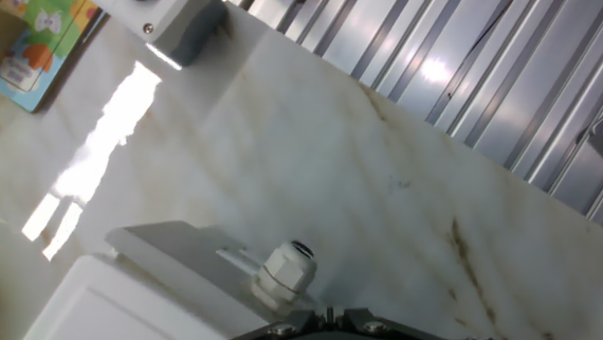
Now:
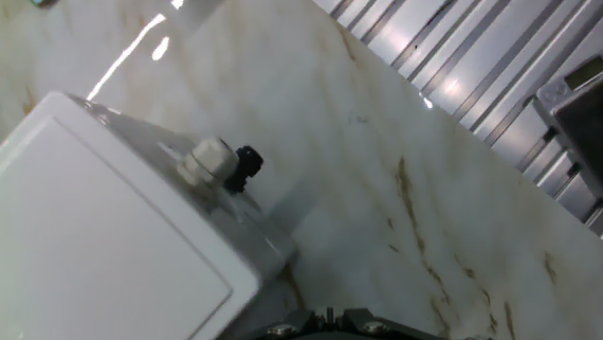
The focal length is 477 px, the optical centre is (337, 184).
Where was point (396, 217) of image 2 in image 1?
[457, 286]
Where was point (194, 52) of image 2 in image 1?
[208, 136]
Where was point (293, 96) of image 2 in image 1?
[324, 169]
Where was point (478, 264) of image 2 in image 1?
[556, 325]
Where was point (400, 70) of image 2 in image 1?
[437, 123]
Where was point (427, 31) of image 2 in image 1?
[462, 75]
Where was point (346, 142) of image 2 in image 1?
[390, 211]
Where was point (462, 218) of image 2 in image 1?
[531, 277]
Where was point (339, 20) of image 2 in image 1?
[361, 80]
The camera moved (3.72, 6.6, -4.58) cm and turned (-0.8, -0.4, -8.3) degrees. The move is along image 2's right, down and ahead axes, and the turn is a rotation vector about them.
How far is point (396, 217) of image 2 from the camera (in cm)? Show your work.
Match in image 1: (457, 286)
Lens distortion: small
Corrected for the turn = (457, 286) rotated by (0.8, 0.4, 8.3) degrees = (445, 296)
Shift in y = 296 - 217 = 79 px
Pixels from centre = 296 - 184 = 112 px
Depth = (focal length * move down - pixels from centre * move ahead) / shift = (477 * 6.6 - 112 * (-4.58)) / 79 = (3148.2 - (-512.96)) / 79 = 3661.16 / 79 = 46.3 cm
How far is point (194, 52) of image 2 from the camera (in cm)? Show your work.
Match in image 1: (208, 136)
Lens distortion: small
Corrected for the turn = (208, 136) rotated by (0.8, 0.4, 8.3) degrees = (220, 111)
Shift in y = 111 - 52 = 59 px
Pixels from centre = 111 - 184 = -73 px
Depth = (focal length * move down - pixels from centre * move ahead) / shift = (477 * 6.6 - (-73) * (-4.58)) / 59 = (3148.2 - 334.34) / 59 = 2813.86 / 59 = 47.7 cm
